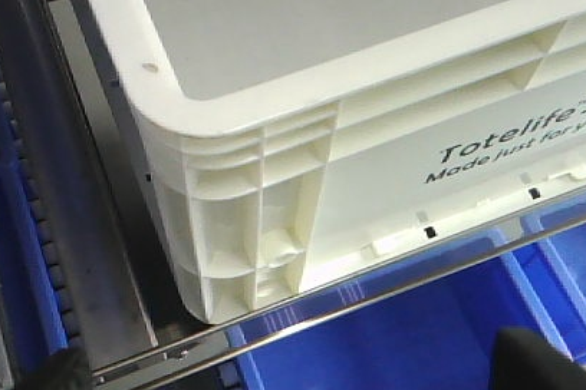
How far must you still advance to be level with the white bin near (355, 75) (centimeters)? Roughly 13.0 centimeters ahead of the tips.
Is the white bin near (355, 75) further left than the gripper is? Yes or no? no
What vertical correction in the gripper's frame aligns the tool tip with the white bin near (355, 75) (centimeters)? The gripper should go 2.7 centimeters up.
